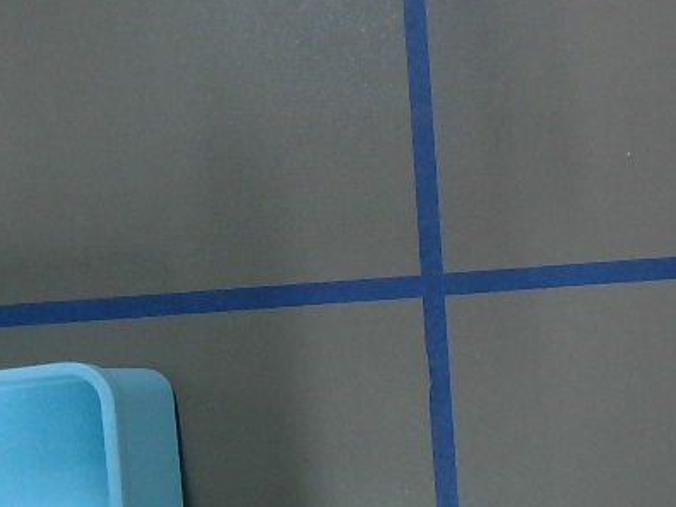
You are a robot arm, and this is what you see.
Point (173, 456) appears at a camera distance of 0.346 metres.
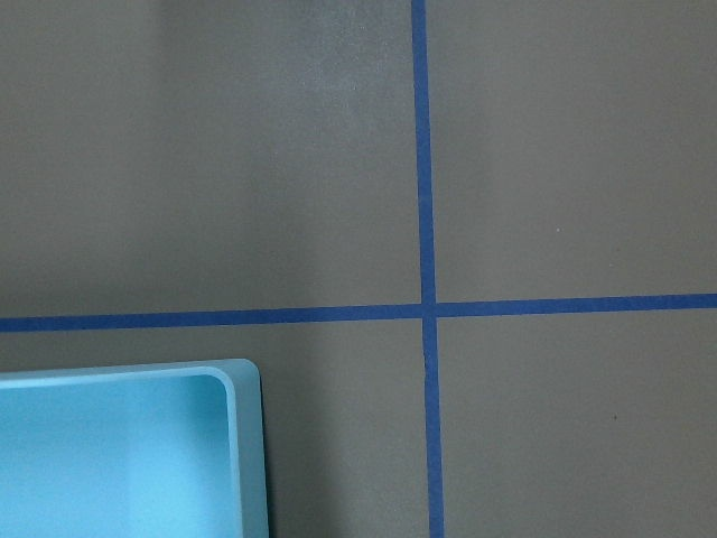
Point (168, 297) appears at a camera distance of 0.372 metres.
